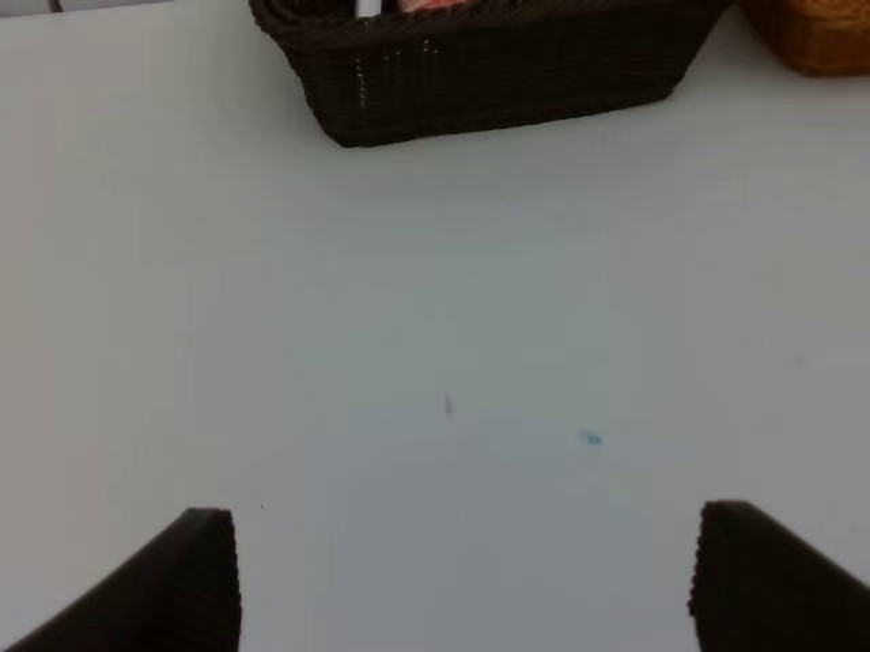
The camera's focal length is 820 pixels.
Laterally, the dark basket seen at [481, 64] lies away from the gripper tips by 2 centimeters to the right.
In the gripper's frame, the dark basket seen at [481, 64] sits relative to its pointing line, up or down, at 3 centimeters up.
Measured along the approach axis, the fingertips are short of the dark basket seen at [481, 64] by 41 centimeters.
